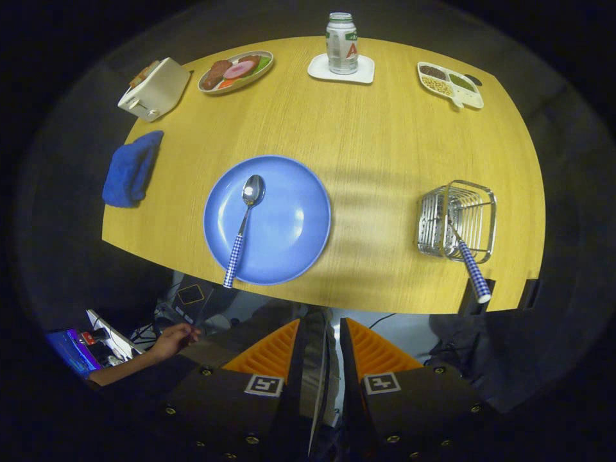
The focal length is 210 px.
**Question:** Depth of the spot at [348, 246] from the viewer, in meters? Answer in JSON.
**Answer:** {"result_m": 0.305}

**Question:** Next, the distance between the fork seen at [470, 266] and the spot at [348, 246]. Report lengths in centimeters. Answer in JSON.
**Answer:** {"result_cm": 18.0}

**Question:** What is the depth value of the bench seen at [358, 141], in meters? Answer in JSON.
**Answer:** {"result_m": 0.316}

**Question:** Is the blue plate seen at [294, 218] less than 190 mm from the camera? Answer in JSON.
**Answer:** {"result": false}

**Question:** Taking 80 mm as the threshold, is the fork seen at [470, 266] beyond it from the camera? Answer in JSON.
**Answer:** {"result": true}

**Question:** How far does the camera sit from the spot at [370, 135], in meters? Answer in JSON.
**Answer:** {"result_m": 0.314}

